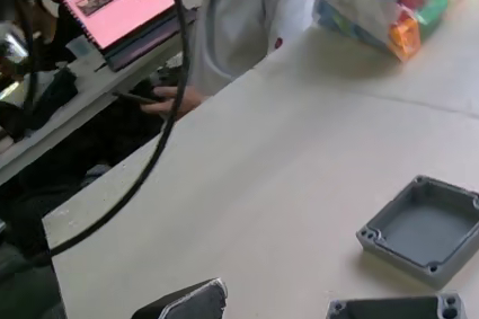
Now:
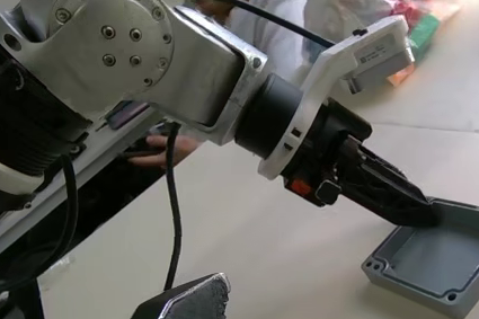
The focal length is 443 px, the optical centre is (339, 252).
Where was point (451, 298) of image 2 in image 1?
[433, 269]
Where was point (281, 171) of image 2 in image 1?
moved
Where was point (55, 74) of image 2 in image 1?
moved
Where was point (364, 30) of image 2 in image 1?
moved
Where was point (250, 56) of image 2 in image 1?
moved
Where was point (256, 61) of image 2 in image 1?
moved
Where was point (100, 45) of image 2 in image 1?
moved
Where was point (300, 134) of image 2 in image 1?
moved
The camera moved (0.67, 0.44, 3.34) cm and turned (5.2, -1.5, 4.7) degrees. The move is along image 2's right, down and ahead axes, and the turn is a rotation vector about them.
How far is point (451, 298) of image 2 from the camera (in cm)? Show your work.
Same point in image 1: (433, 269)
Lens distortion: small
With the camera's turn undone = (433, 269) rotated by (-5.2, 1.5, -4.7) degrees = (449, 301)
Disparity in y = 301 − 298 = 3 px, too small to triangulate
Depth ≈ 25.8 cm
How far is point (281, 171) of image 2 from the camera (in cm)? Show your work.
Same point in image 1: it moved, so can't triangulate
Depth ≈ 27.7 cm
